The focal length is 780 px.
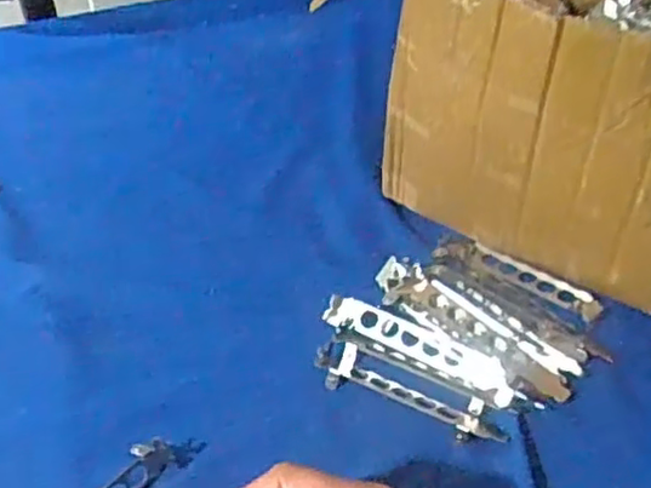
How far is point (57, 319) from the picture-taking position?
1.722ft

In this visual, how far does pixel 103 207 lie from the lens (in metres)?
0.62

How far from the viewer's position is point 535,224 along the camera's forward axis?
519 mm

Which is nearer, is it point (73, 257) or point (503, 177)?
point (503, 177)

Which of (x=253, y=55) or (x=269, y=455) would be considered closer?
(x=269, y=455)

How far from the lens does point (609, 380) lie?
1.594 ft

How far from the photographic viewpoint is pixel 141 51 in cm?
77.8

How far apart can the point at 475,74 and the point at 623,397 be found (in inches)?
8.55

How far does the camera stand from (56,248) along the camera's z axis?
57.6 centimetres

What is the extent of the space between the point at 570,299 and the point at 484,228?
77 mm

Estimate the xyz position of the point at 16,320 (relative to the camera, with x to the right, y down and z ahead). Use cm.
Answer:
(-21.1, 5.2, 52.3)

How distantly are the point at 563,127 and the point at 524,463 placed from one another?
19.2 cm

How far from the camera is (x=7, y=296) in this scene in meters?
0.54

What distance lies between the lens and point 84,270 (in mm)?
555

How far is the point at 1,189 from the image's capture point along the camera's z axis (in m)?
0.63

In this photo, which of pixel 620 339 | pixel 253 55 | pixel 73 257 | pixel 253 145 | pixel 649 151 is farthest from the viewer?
pixel 253 55

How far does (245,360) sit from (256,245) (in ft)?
0.33

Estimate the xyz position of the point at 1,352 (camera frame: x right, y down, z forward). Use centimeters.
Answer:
(-21.4, 7.2, 50.4)

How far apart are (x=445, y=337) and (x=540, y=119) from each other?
142 mm

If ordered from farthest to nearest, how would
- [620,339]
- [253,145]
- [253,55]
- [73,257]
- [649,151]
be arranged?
[253,55] → [253,145] → [73,257] → [620,339] → [649,151]

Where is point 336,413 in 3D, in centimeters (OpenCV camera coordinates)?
(0.7, 10.3, 46.7)

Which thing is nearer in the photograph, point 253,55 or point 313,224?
point 313,224

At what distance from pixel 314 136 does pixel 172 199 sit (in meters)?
0.14
